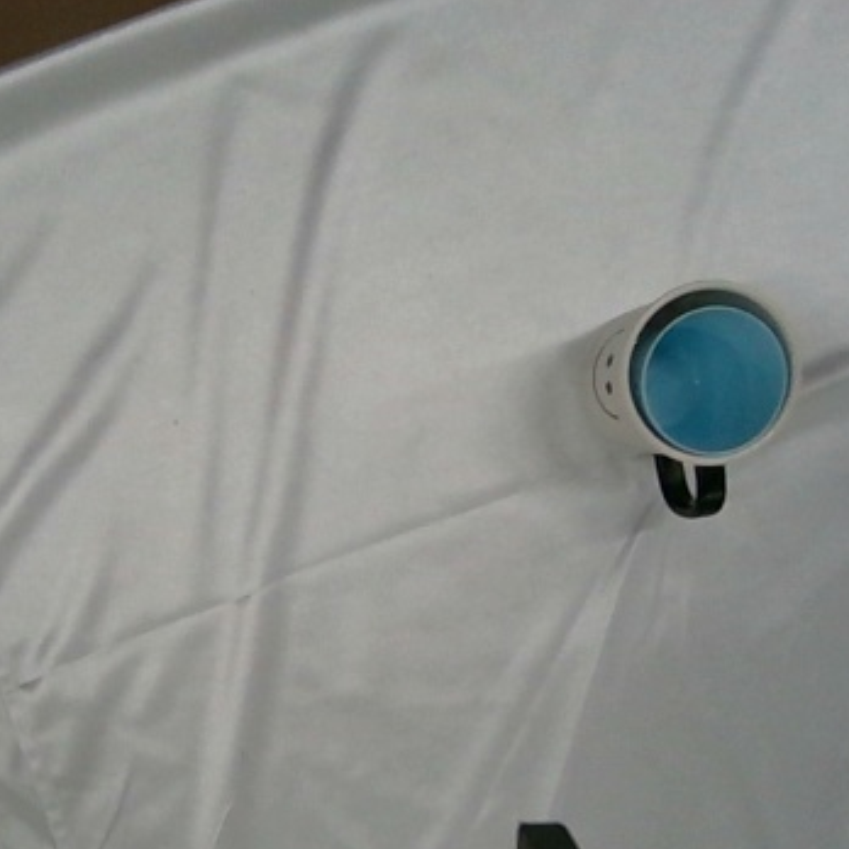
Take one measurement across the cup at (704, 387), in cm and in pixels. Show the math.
Physical span ≈ 9.5 cm
Endpoints: (637, 308), (755, 448)
Apparent span = √((755 - 637)² + (448 - 308)²) = 183 px
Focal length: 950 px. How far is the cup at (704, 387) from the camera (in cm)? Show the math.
Depth = focal length × physical span / apparent span = 950 × 9.5 / 183 = 49.3 cm
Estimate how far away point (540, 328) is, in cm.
57.0
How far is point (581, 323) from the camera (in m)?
0.570
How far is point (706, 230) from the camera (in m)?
0.563
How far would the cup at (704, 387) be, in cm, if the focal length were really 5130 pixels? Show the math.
Depth = focal length × physical span / apparent span = 5130 × 9.5 / 183 = 266.3 cm
